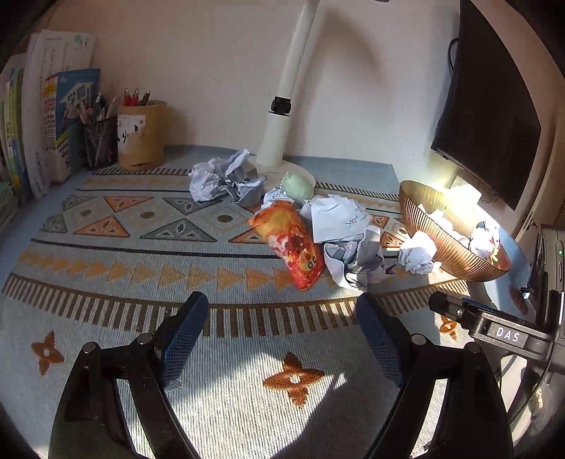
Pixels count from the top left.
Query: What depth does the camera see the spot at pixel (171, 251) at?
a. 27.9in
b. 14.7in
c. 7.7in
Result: c
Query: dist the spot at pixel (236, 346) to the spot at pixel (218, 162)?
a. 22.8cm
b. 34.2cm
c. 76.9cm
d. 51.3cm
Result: a
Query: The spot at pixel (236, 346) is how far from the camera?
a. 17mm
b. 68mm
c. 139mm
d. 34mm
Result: c
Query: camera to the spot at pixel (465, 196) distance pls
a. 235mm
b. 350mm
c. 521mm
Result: c
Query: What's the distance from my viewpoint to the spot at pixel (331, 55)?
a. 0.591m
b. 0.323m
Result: b
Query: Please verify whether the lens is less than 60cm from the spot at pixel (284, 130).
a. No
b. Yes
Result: b
